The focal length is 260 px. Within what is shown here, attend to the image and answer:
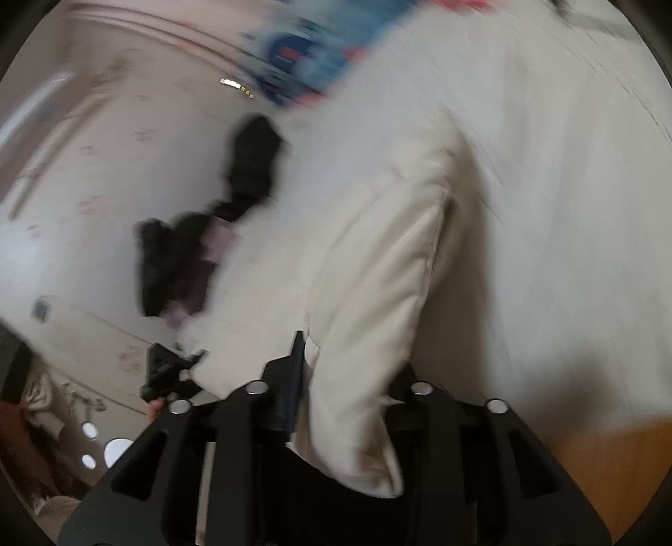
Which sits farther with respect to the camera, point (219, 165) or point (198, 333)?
point (219, 165)

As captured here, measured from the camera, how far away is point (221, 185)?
1234 mm

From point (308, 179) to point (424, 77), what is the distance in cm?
40.5

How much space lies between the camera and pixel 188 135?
45.23 inches

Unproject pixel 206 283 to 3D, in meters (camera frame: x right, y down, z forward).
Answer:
(-0.392, 0.023, 0.722)

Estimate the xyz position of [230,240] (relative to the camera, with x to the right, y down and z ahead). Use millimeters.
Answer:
(-343, -119, 800)

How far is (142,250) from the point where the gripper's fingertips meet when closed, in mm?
787

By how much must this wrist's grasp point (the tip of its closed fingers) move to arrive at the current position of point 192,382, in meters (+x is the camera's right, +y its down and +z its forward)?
(-0.282, 0.172, 0.294)

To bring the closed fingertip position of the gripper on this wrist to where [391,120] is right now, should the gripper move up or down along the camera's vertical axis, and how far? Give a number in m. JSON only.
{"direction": "up", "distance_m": 0.336}

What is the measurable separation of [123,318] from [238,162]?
798 millimetres

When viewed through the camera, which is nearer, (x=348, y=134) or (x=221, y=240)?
(x=348, y=134)

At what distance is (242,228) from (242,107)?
2.972ft

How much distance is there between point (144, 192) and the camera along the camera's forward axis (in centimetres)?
96.0

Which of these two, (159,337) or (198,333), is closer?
(198,333)

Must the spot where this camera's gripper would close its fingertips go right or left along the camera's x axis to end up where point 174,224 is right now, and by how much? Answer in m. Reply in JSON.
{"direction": "left", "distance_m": 0.533}

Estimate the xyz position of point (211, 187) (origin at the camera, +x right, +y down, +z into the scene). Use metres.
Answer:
(-0.649, -0.466, 1.201)

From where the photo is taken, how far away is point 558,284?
120mm

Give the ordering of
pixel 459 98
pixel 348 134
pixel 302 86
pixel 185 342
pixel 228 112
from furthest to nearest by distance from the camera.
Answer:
pixel 228 112
pixel 302 86
pixel 185 342
pixel 348 134
pixel 459 98

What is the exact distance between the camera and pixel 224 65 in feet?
2.845

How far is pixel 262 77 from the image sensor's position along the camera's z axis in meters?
0.943

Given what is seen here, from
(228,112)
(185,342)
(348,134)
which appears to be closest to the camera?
(348,134)

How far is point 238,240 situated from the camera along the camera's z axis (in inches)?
32.11

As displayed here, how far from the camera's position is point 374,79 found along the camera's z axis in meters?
0.580

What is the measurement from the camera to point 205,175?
1.184m

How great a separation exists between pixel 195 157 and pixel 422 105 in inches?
49.97

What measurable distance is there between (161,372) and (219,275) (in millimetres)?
415

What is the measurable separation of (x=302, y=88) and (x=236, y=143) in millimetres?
421
